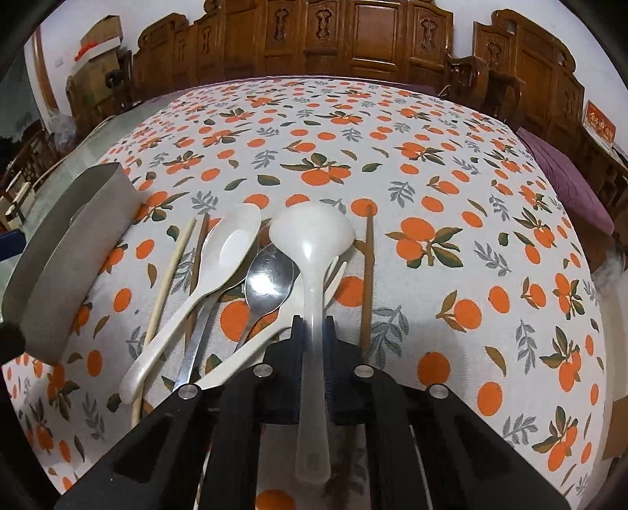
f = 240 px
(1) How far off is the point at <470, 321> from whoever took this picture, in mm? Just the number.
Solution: 126
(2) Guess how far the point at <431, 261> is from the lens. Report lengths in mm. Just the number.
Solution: 152
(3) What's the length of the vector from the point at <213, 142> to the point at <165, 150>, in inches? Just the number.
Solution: 3.3
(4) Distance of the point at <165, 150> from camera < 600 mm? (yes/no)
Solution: Yes
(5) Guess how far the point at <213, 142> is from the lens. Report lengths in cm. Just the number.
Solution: 26.5
